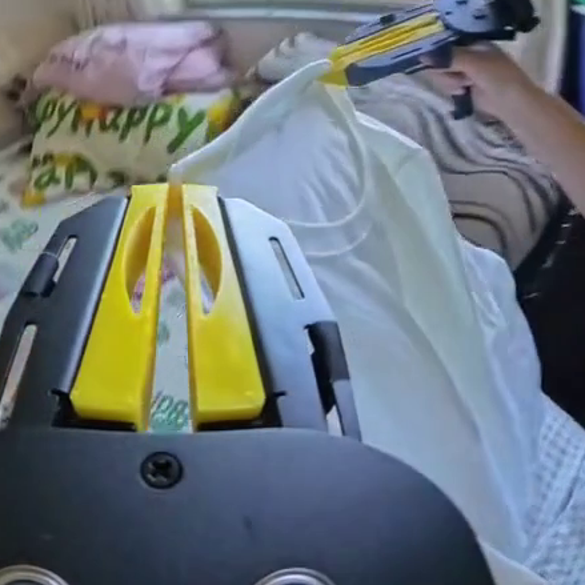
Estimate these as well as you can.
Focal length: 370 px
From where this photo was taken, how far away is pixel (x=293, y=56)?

1071 mm

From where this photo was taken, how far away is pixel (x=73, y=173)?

1157 mm

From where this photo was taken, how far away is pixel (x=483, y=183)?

872 mm

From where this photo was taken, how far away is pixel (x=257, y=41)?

1267 mm

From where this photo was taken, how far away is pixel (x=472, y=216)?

869 mm

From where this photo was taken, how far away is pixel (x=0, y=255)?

914 mm

